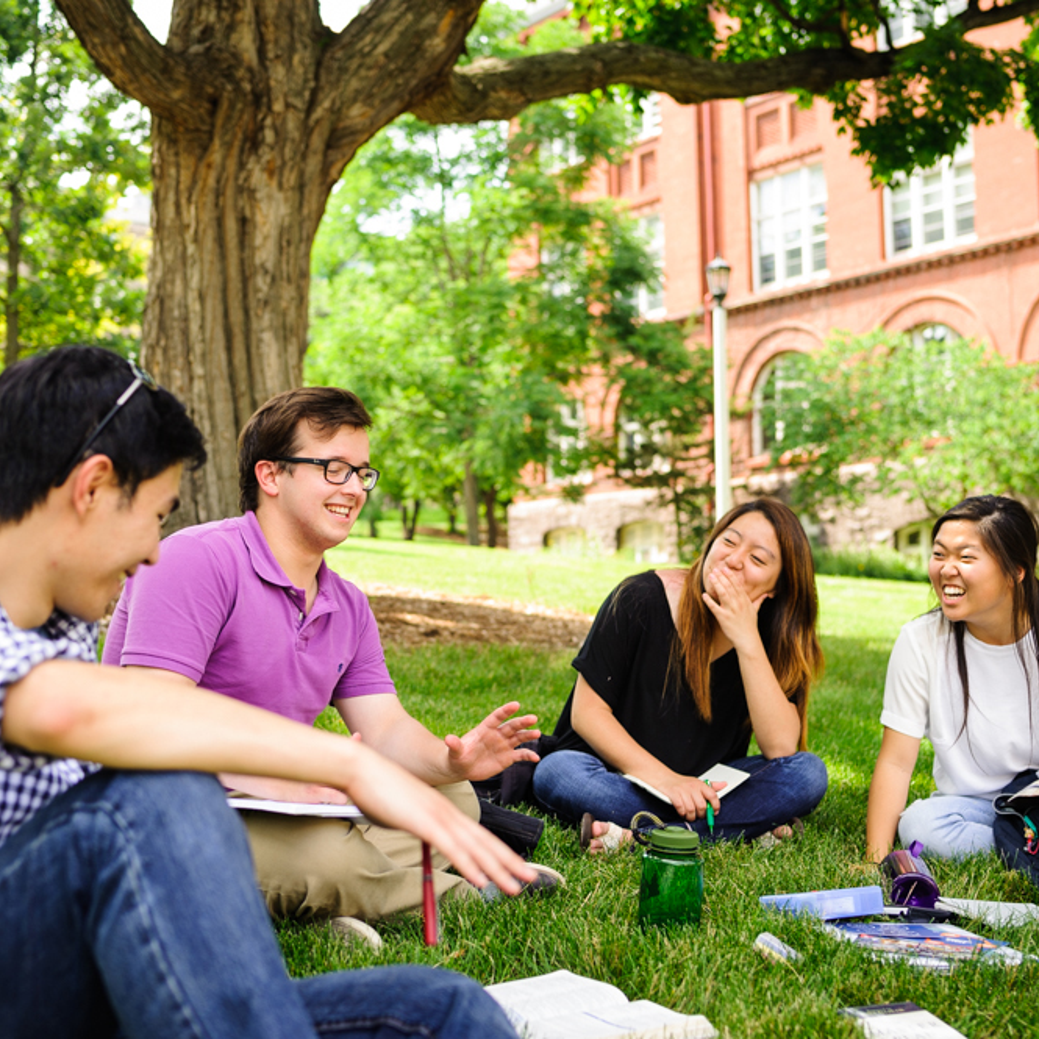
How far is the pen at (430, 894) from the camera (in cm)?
231.6
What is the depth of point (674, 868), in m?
3.21
